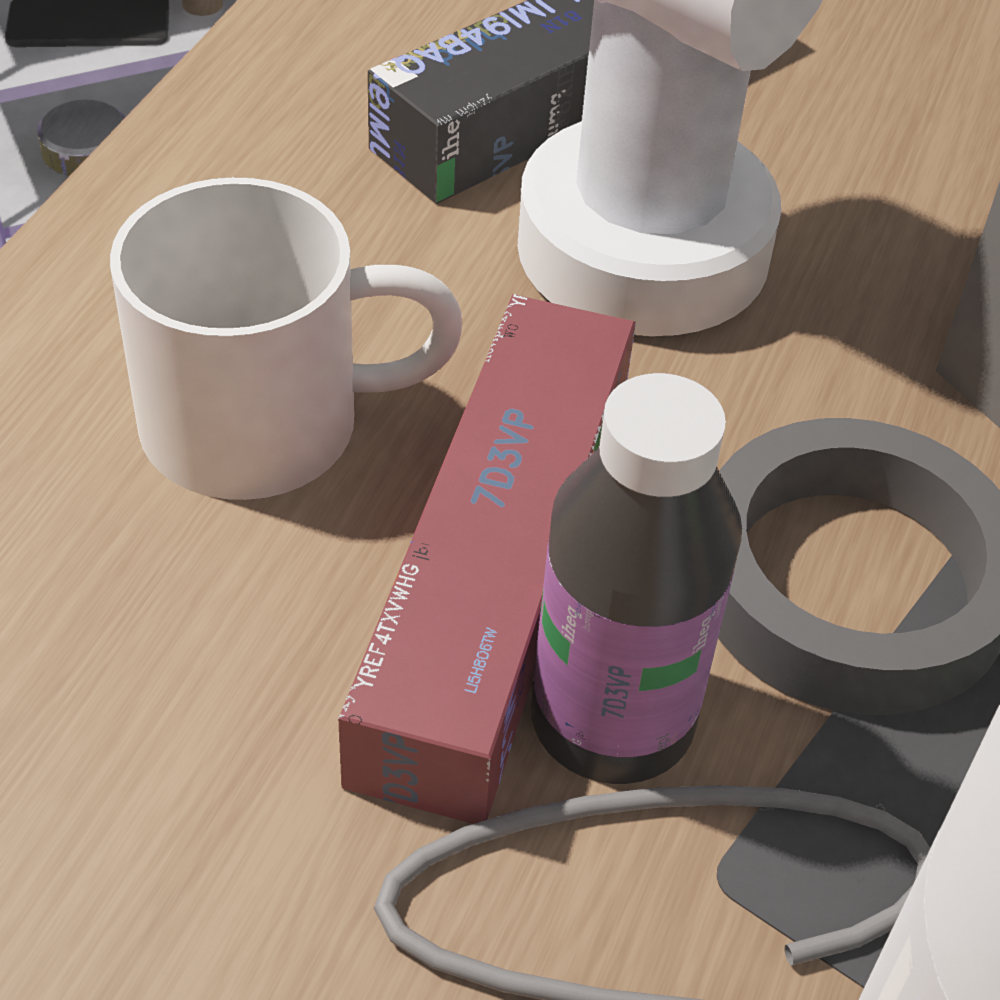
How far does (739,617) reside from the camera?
523 mm

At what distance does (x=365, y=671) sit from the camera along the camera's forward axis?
481mm

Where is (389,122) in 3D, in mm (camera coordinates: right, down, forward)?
(-43, -148, 671)

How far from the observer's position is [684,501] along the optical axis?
1.401 ft

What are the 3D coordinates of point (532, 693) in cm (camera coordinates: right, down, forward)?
(1.0, 5.9, 51.7)

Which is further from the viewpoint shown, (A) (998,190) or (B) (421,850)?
(A) (998,190)

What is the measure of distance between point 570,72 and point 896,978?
440mm

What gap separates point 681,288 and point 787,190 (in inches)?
4.27

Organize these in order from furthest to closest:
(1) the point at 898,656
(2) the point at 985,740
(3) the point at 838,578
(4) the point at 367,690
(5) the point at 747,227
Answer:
(5) the point at 747,227, (3) the point at 838,578, (1) the point at 898,656, (4) the point at 367,690, (2) the point at 985,740

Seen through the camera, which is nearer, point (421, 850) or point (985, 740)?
point (985, 740)

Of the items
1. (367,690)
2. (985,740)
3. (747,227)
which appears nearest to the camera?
(985,740)

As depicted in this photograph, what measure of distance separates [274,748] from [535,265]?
21.9 cm

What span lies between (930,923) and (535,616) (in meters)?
0.207

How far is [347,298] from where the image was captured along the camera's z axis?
21.40 inches

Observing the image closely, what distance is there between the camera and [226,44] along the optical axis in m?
0.738

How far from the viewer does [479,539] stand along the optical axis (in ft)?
1.687

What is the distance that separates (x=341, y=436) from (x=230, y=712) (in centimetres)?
11.0

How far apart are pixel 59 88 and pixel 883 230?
101.9cm

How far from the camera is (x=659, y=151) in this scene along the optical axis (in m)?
0.587

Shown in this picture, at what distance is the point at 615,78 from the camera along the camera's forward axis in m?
0.575

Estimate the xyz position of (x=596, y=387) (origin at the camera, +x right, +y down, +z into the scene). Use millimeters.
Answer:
(32, -37, 559)

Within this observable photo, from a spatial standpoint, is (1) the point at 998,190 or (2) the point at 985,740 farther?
(1) the point at 998,190

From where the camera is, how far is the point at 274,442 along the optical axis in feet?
1.814
